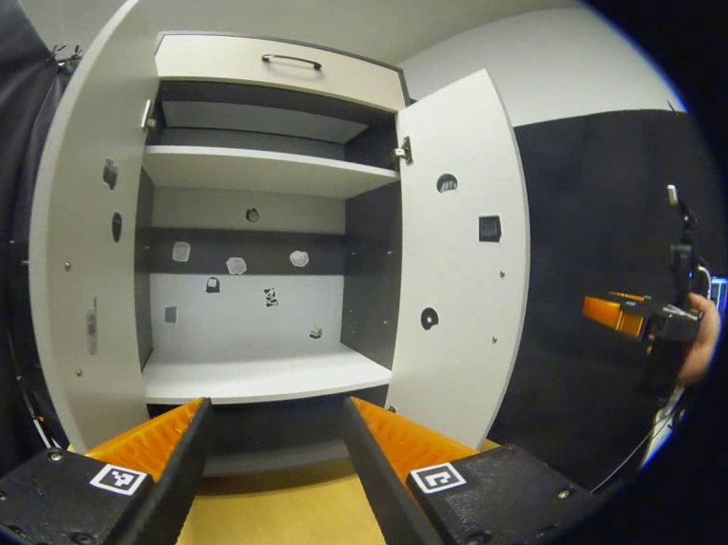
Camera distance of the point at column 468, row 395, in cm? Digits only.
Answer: 40.0
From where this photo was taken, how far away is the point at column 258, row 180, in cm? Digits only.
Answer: 57.5
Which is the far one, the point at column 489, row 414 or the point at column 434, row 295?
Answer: point at column 434, row 295
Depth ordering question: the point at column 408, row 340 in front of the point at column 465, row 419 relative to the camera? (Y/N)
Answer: N
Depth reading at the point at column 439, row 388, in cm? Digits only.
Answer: 45.4
